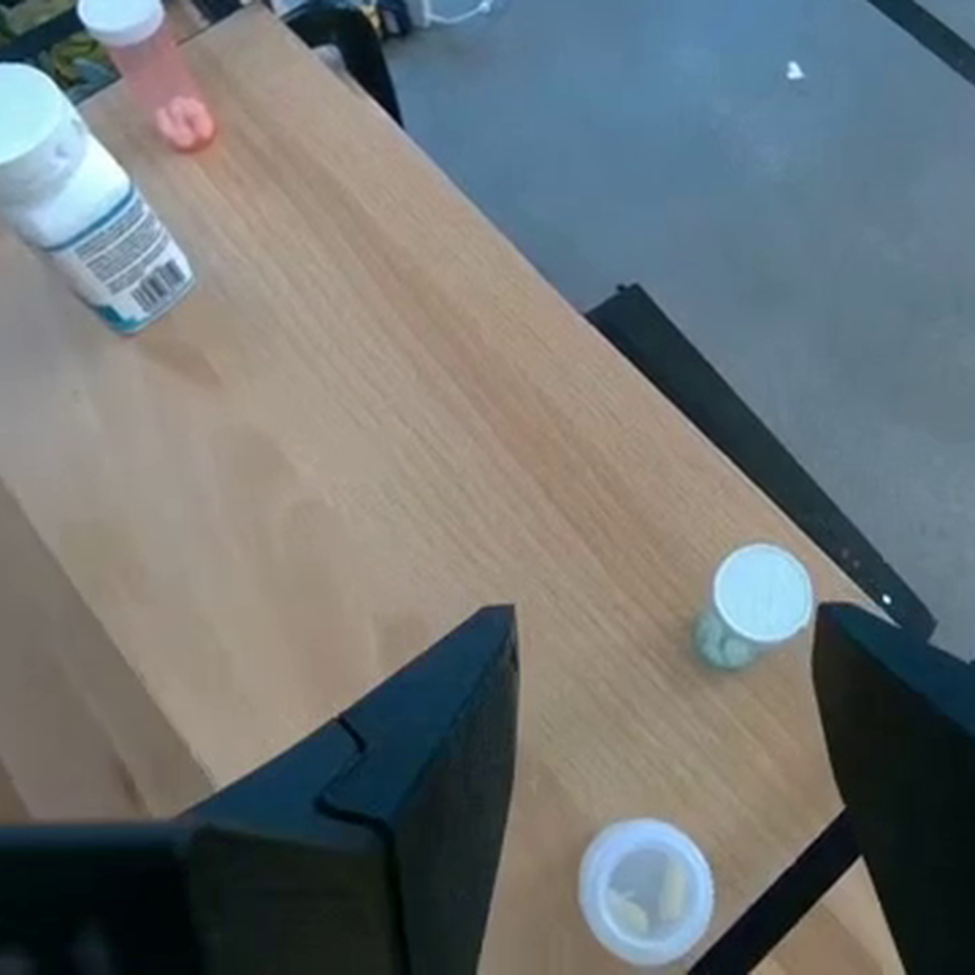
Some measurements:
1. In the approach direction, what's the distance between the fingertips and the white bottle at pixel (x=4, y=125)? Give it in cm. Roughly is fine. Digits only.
18
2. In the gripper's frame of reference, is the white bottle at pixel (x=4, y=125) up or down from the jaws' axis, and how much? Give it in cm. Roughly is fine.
7 up
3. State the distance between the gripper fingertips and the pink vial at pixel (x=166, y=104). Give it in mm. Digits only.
341
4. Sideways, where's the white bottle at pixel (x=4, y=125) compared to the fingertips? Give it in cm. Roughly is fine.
18 to the left
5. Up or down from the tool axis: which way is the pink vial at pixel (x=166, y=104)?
up
